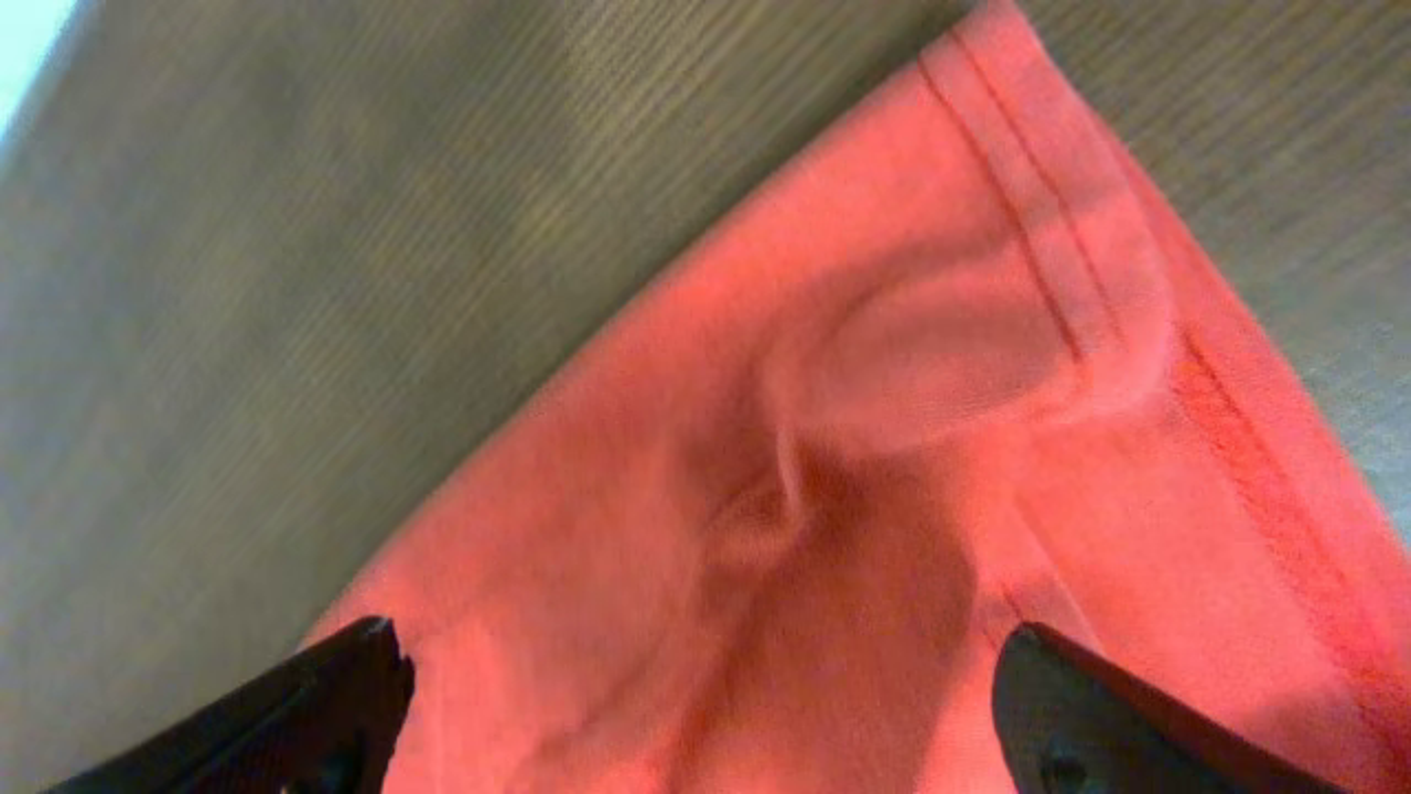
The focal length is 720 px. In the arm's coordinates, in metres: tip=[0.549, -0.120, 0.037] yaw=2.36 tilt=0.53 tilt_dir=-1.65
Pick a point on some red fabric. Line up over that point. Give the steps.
Red fabric: pixel (938, 422)
Going straight down, the gripper lands at: (770, 583)
Offset right in the picture ≈ 0.028 m
Offset up in the picture ≈ 0.030 m
Picture right, in the arm's axes = (cos(yaw), sin(yaw)) = (cos(2.36), sin(2.36)) = (-0.710, 0.704)
Picture up, in the arm's axes = (-sin(yaw), cos(yaw)) = (-0.704, -0.710)
Move = offset right * picture right + offset up * picture up = 0.028 * (-0.710, 0.704) + 0.030 * (-0.704, -0.710) = (-0.041, -0.002) m
Target = tip + move = (0.549, -0.120) + (-0.041, -0.002) = (0.508, -0.122) m
Distance to move = sqrt((-0.041)^2 + (-0.002)^2) = 0.041 m
Lined up to begin with (within 0.02 m)? 0.041 >= 0.02, so no
